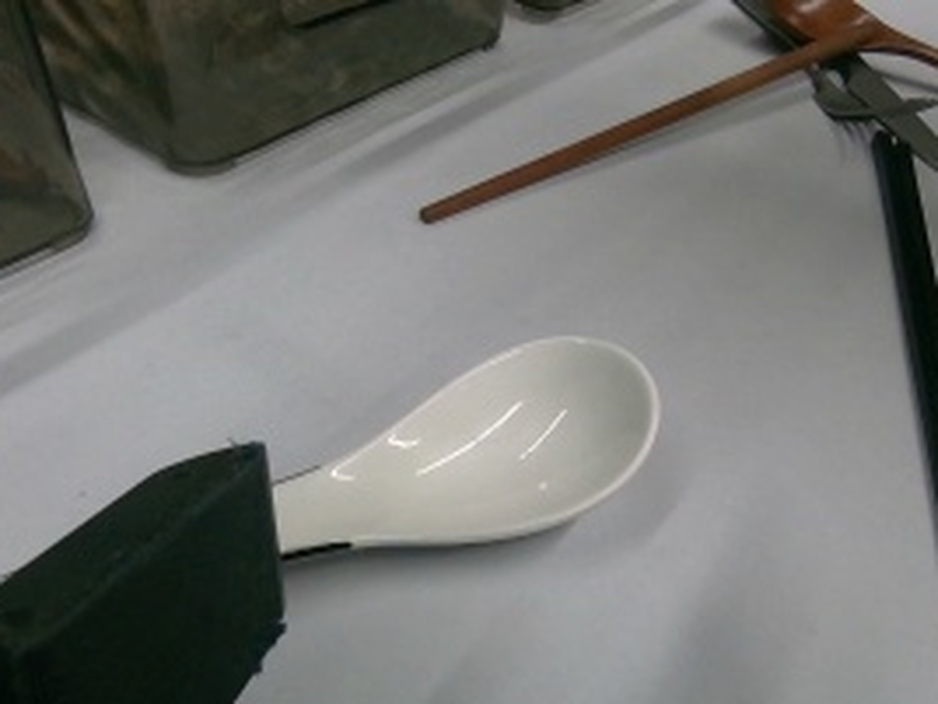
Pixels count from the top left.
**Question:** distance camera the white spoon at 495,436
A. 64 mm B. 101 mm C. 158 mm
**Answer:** C

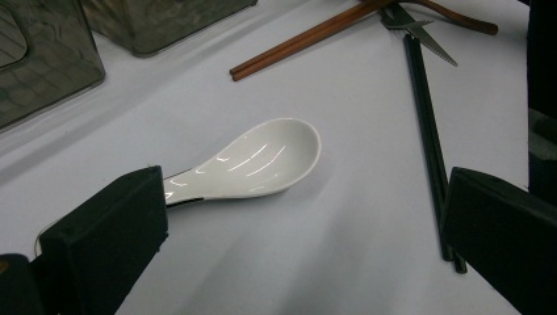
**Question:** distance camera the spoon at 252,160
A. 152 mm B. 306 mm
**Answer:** A

